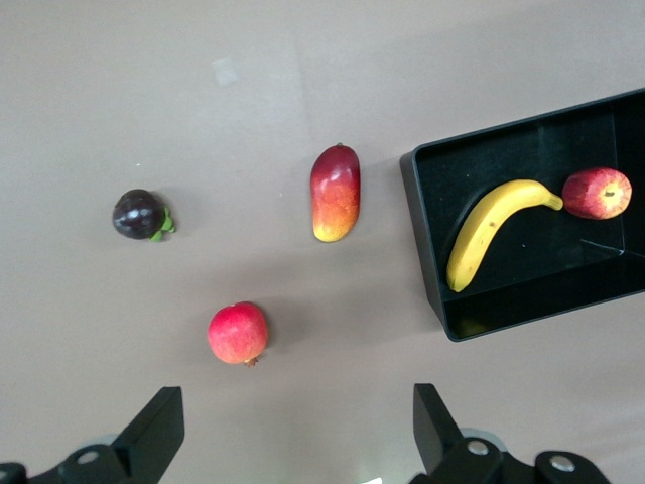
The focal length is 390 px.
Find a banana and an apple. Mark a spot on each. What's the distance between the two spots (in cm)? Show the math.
Banana: pixel (489, 230), depth ≈ 50.3 cm
Apple: pixel (597, 193), depth ≈ 48.9 cm
Gap in the image plane ≈ 13.9 cm
Depth gap = 50.3 - 48.9 = 1.4 cm
Distance = √(gap in the image plane² + depth gap²) = √(13.9² + 1.4²) = 14.0 cm
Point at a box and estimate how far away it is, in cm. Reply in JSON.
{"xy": [422, 216], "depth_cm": 46.0}
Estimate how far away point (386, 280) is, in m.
0.56
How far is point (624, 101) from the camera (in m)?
0.48
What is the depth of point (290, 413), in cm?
59.3
